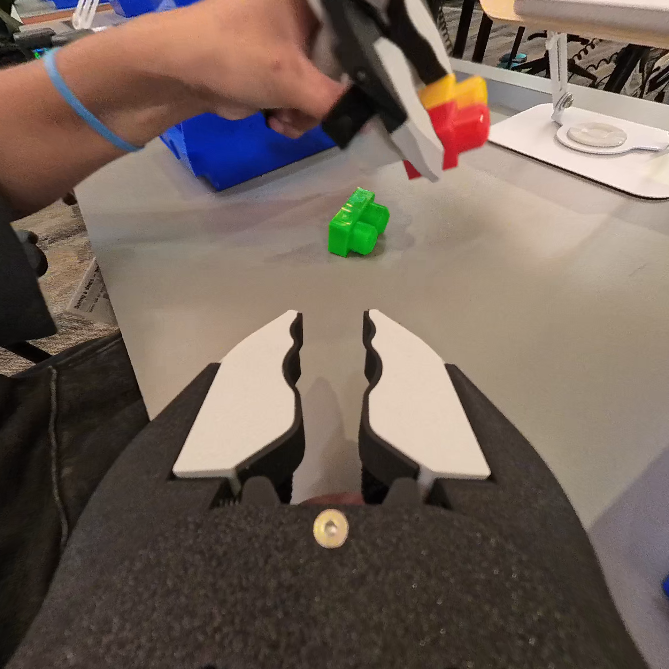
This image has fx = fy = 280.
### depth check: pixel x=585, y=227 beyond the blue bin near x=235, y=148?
no

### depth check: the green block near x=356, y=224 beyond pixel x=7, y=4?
no

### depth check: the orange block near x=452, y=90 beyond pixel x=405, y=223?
no

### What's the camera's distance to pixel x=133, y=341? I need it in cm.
The camera is 22.8 cm from pixel x=133, y=341.

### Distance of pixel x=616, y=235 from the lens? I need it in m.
Approximately 0.262 m.

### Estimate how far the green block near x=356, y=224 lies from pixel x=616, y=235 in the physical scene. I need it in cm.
Just about 24.4 cm.

